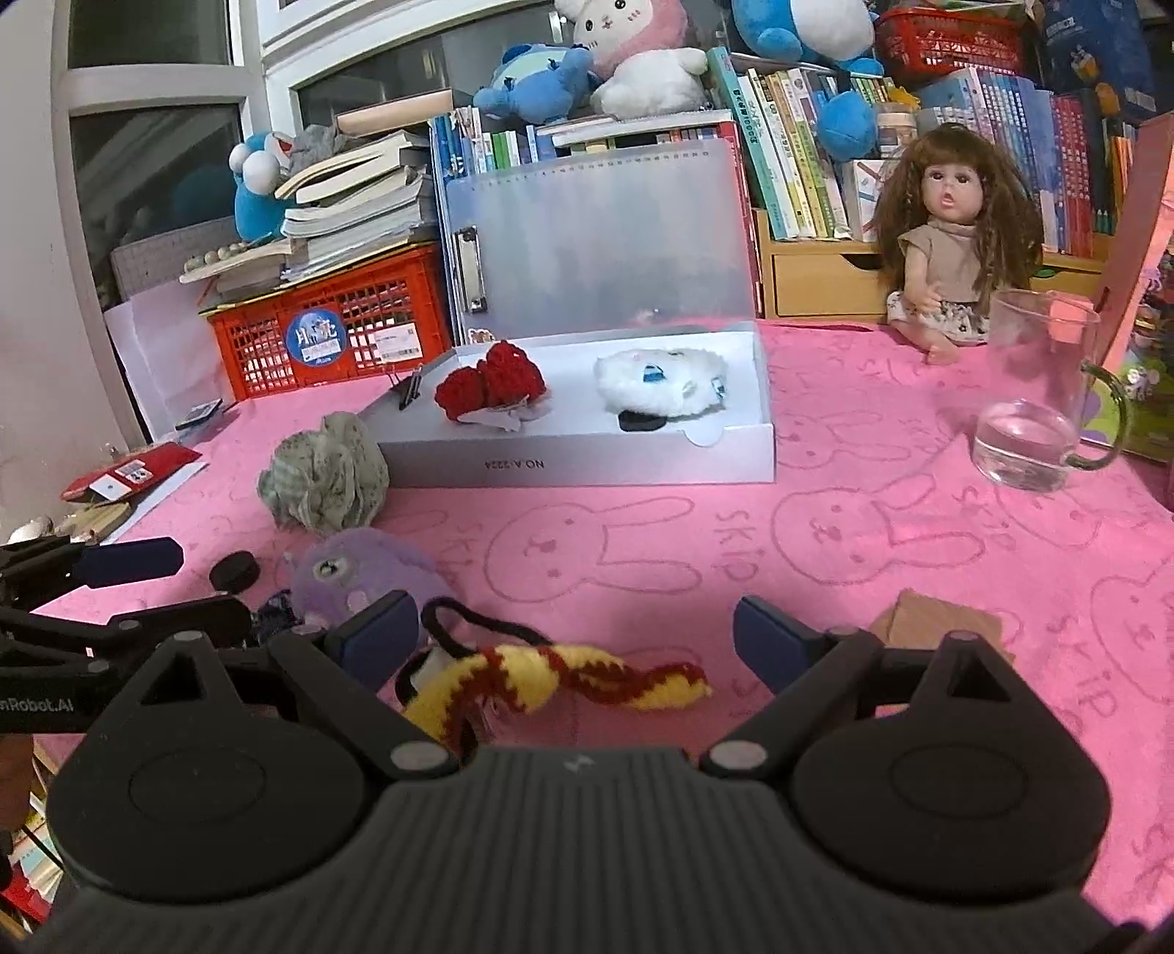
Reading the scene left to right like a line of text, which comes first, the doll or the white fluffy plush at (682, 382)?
the white fluffy plush

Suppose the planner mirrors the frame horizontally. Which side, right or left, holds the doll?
left

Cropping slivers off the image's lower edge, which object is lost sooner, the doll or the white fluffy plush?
the white fluffy plush

